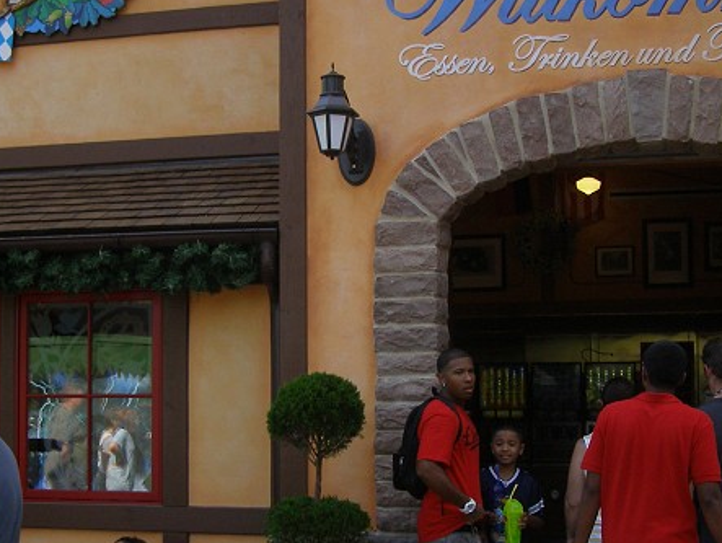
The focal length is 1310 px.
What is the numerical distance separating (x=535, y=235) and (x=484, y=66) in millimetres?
3938

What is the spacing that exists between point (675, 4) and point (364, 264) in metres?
2.21

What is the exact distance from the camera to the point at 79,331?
8.59 meters

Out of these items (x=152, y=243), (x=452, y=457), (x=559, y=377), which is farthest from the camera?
(x=559, y=377)

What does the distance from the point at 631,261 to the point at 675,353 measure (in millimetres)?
5792

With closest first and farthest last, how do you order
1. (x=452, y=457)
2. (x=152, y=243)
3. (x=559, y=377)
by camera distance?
(x=452, y=457), (x=152, y=243), (x=559, y=377)

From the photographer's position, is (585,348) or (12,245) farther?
(585,348)

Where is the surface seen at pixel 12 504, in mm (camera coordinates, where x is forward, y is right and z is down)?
(4720, -1276, 852)

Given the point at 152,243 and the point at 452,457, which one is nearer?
the point at 452,457

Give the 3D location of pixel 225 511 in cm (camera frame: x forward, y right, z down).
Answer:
(814, -85, 150)

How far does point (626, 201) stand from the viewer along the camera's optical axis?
11.3 meters

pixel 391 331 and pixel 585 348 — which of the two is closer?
pixel 391 331

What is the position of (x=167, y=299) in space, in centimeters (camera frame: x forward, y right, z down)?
(836, -125, 18)

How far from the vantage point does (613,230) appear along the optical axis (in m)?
11.3

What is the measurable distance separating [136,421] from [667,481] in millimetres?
4091

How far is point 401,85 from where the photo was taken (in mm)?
7469

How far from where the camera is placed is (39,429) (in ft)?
28.3

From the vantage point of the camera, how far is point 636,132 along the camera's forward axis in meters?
7.14

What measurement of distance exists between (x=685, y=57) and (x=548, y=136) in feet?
2.75

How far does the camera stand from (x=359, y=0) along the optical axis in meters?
7.57

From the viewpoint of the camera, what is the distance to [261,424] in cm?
819

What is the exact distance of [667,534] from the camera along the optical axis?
5.38 metres

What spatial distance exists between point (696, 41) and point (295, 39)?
223 cm
